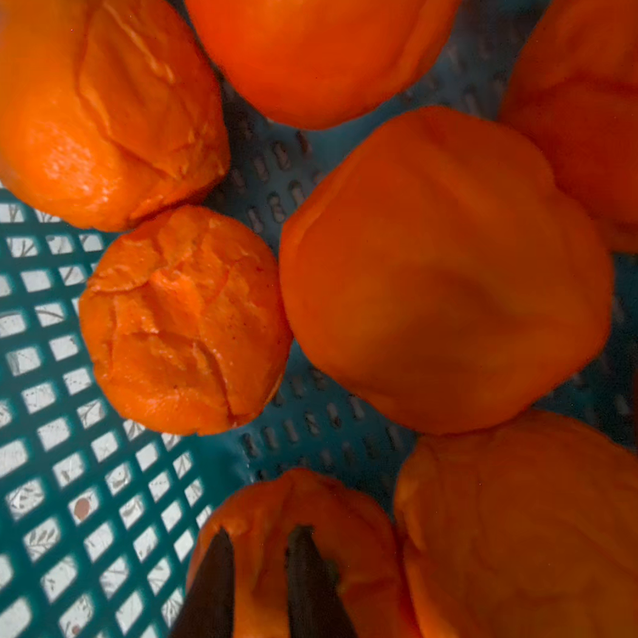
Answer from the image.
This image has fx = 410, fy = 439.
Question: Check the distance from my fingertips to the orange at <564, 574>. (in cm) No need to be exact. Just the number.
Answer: 6

